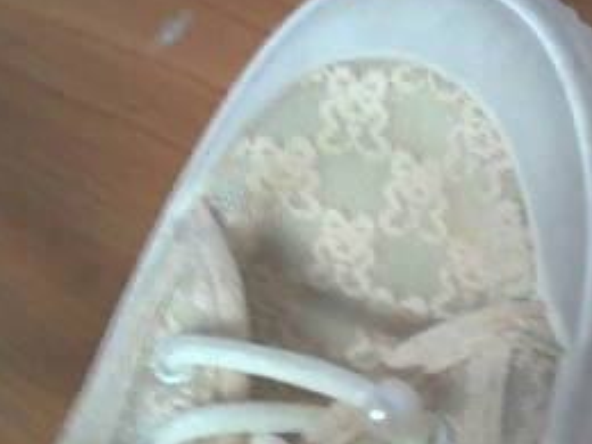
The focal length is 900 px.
Is the point at (62, 105) nearer the camera than the point at (574, 19) is?
A: Yes
B: No
B
I need to know which is nearer the camera, the point at (381, 12) or the point at (105, 326).
A: the point at (105, 326)
B: the point at (381, 12)
B
Checking: how far is the point at (62, 105) from the point at (105, 326)?
A: 3.0 cm
B: 2.0 cm
C: 4.5 cm
D: 6.8 cm
D
Compute the depth of the point at (426, 51) in camera coordinates.
A: 25.4 cm
B: 9.2 cm
C: 15.3 cm
C
What's the range from the camera to the point at (479, 37)?
A: 15.1 cm
B: 8.2 cm
A
